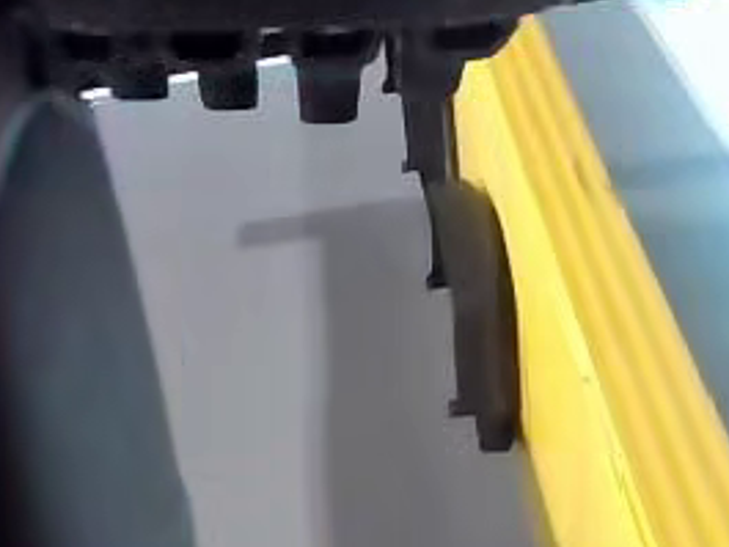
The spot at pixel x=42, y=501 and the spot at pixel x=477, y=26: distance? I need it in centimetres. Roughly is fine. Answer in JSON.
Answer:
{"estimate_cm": 8}
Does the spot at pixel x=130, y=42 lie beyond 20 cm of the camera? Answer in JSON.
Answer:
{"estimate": false}
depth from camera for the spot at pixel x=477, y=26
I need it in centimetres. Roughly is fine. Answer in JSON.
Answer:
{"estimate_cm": 11}
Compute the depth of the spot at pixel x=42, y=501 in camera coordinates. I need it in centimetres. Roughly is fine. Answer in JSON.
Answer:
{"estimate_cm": 6}
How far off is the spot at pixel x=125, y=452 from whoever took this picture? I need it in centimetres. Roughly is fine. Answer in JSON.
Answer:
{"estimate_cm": 7}
